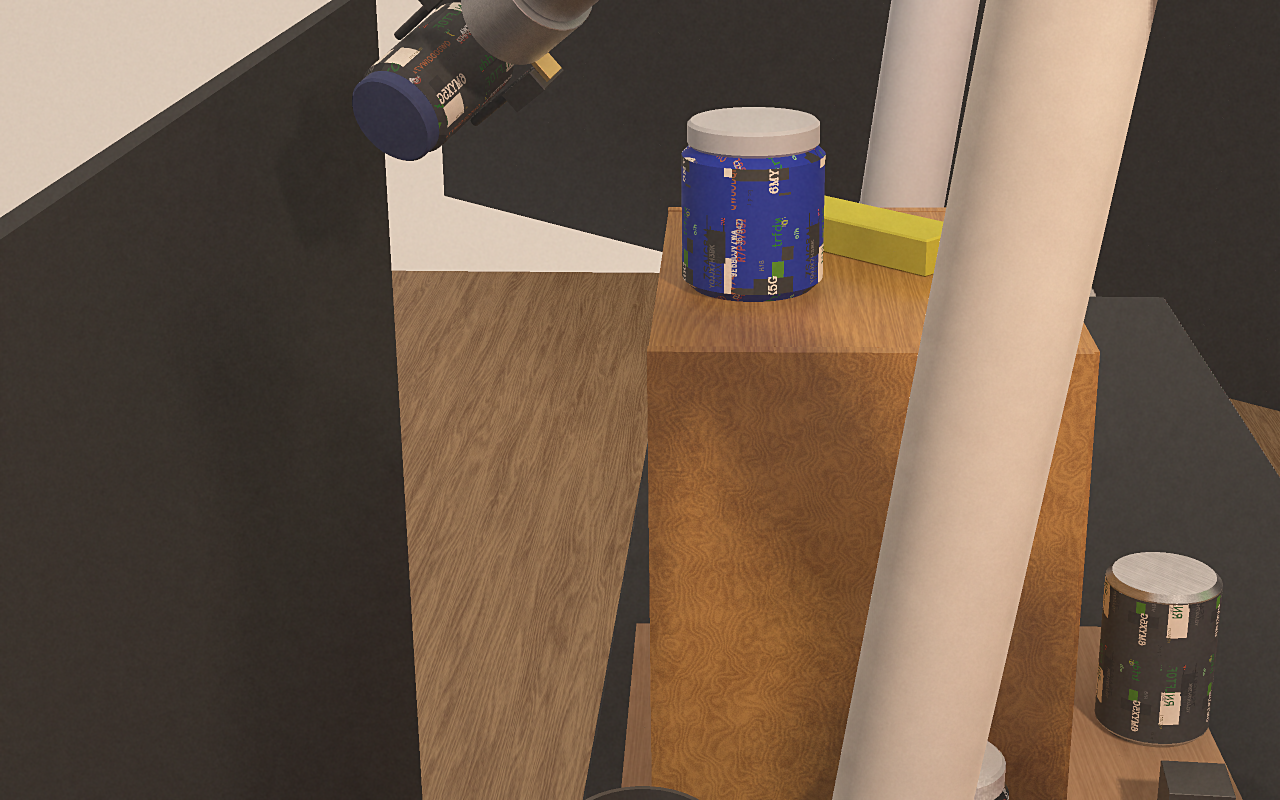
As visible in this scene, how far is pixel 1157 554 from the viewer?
4.162 ft

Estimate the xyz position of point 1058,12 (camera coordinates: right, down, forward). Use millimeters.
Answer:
(141, -130, 643)

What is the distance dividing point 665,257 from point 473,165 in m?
5.354

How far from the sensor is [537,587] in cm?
367.3

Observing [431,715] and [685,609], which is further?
[431,715]

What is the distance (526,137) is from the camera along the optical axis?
6.247 meters

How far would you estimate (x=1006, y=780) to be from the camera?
1.107 metres

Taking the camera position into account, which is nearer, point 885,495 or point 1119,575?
point 885,495

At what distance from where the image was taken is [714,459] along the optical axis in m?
1.048

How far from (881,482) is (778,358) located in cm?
9.2

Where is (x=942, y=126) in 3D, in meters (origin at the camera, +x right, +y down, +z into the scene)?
(0.226, -0.205, 1.429)

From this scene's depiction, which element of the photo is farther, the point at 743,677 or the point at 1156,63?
the point at 1156,63

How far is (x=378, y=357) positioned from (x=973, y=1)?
99.1 cm

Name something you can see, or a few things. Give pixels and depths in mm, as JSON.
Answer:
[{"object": "can", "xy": [1158, 648], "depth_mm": 1220}]

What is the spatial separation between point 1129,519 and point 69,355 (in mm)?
871

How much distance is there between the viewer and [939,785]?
770 millimetres

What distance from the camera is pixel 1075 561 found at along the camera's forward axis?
41.65 inches

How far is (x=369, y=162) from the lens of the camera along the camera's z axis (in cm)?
212.9
